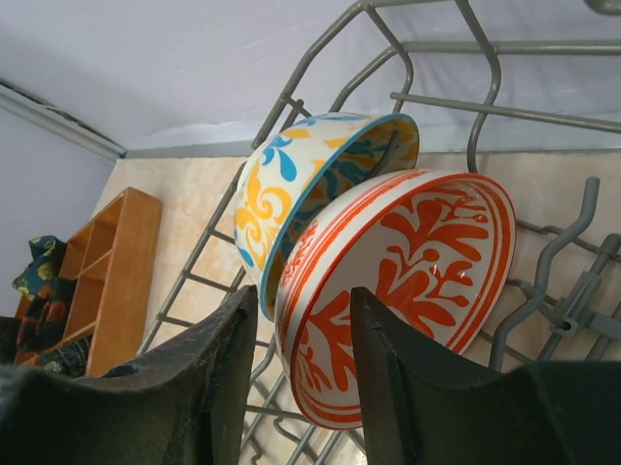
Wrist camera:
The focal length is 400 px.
The distance from the camera to the orange-red patterned bowl at (437, 246) is 19.2 centimetres.
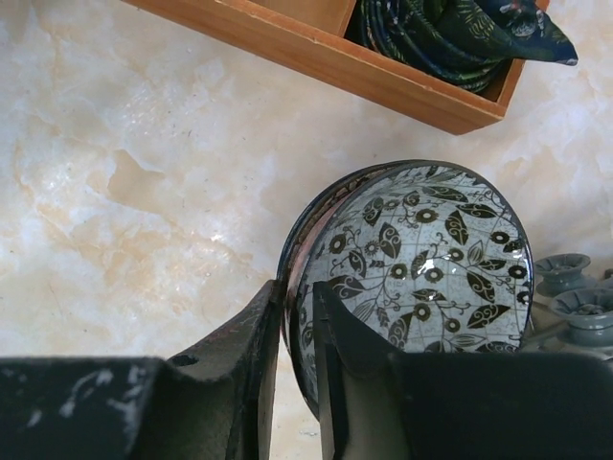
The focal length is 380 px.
The distance from the camera to the tray at (316, 53) is 18.5 centimetres.
